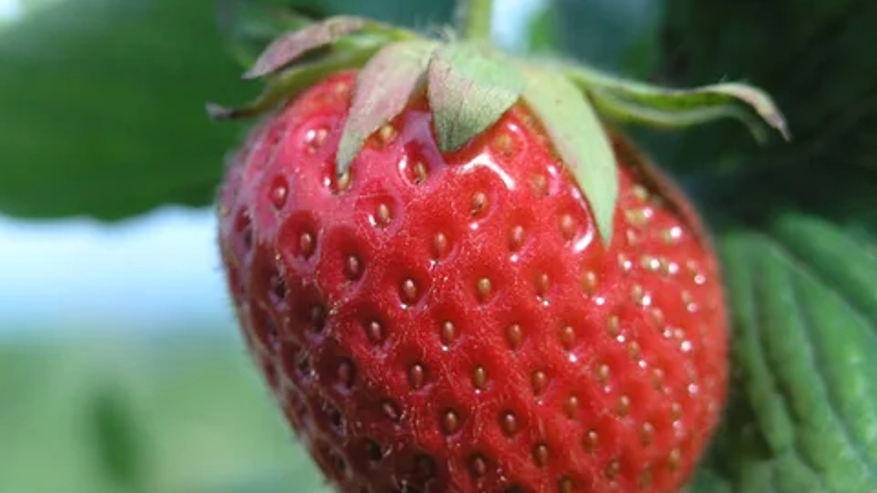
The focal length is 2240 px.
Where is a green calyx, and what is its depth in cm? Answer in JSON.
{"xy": [488, 99], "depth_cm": 14.2}
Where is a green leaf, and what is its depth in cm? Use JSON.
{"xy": [66, 101], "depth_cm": 19.1}
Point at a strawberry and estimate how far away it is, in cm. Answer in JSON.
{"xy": [481, 296], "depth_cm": 14.3}
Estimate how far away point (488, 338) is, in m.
0.14
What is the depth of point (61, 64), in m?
0.19
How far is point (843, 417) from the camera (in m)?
0.15
